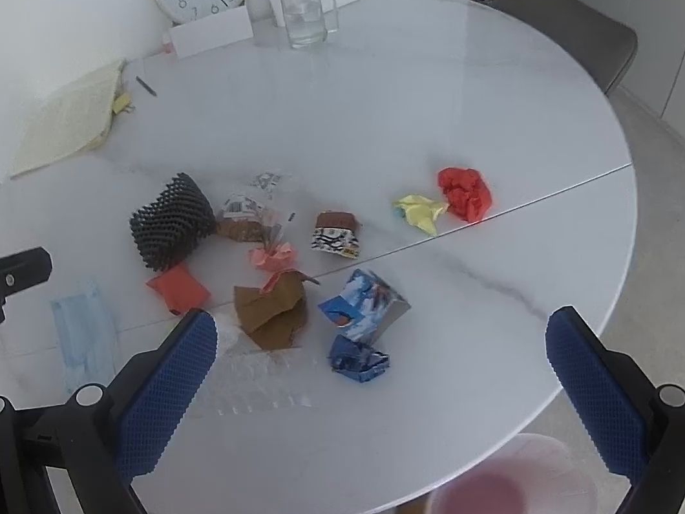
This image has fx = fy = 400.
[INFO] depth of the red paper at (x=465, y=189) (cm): 44.2
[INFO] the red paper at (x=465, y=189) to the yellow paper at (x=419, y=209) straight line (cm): 5.7
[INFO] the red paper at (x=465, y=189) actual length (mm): 67
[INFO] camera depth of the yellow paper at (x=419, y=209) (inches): 17.5
